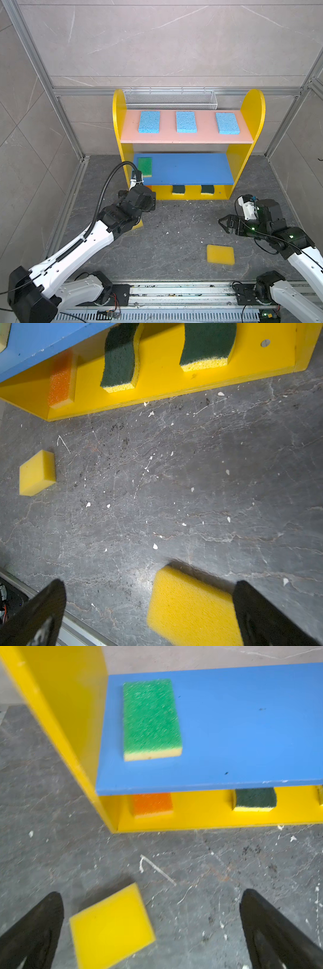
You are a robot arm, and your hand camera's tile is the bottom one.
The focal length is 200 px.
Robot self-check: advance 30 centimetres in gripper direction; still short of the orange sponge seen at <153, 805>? no
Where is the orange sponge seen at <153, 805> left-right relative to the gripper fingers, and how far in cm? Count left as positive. -0.6
